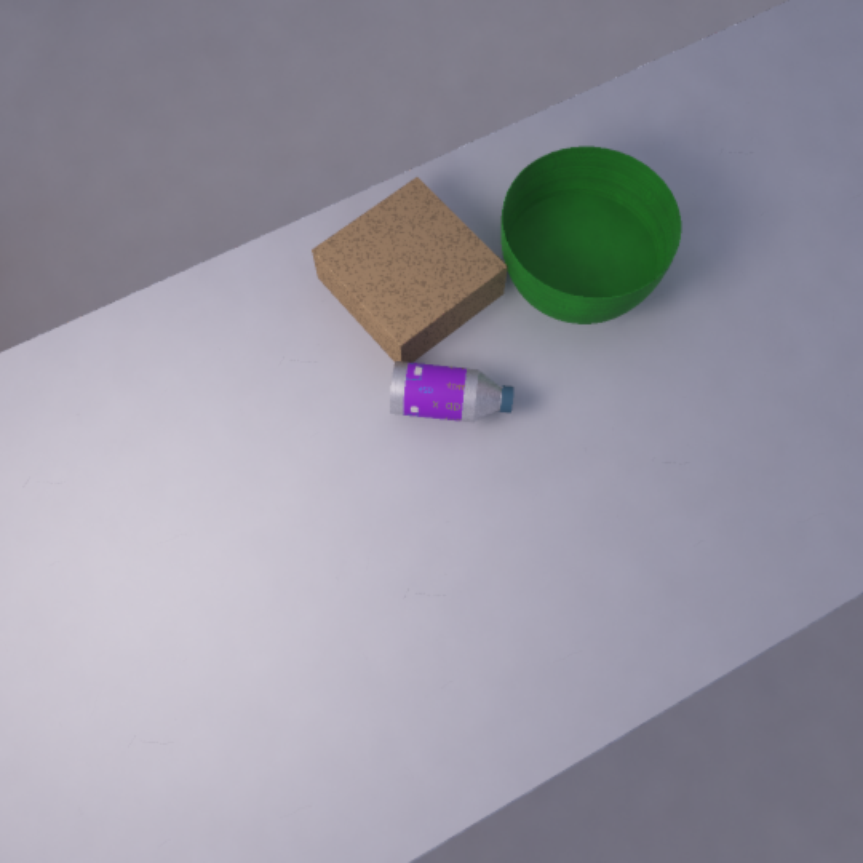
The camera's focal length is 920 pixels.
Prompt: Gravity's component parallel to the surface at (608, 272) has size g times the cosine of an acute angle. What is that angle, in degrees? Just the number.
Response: 90

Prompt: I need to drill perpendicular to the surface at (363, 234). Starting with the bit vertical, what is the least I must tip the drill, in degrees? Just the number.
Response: 0

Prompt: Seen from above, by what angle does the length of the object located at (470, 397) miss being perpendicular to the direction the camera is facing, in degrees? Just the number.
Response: 6

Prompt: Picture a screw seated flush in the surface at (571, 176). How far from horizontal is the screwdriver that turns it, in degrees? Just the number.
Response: 10

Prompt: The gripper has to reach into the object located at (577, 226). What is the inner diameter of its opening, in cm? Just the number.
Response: 20.3

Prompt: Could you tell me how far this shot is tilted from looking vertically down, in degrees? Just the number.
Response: 21

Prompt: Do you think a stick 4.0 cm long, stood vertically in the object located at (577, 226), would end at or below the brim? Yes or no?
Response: yes

